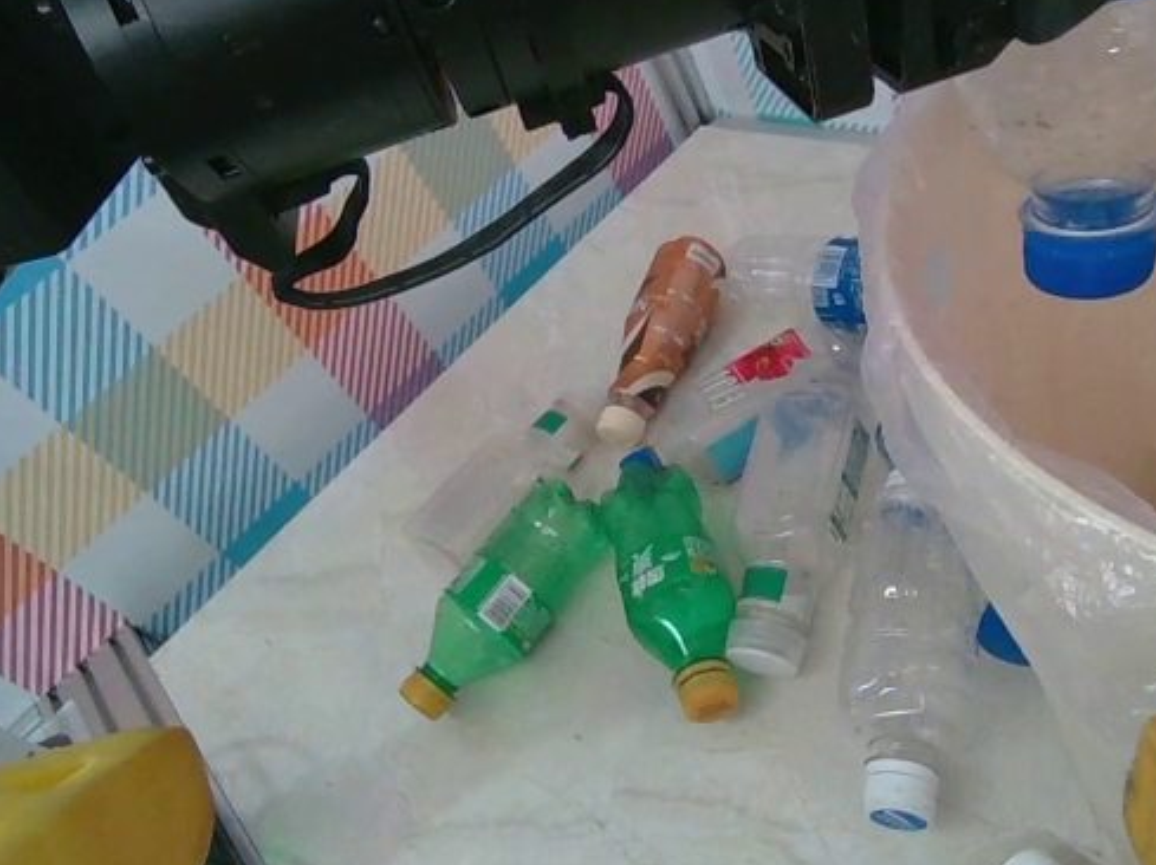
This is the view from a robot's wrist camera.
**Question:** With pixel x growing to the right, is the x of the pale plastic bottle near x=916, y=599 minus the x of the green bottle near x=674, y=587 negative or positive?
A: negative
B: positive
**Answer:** B

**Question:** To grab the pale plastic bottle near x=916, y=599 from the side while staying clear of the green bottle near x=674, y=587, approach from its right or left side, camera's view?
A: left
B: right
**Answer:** B

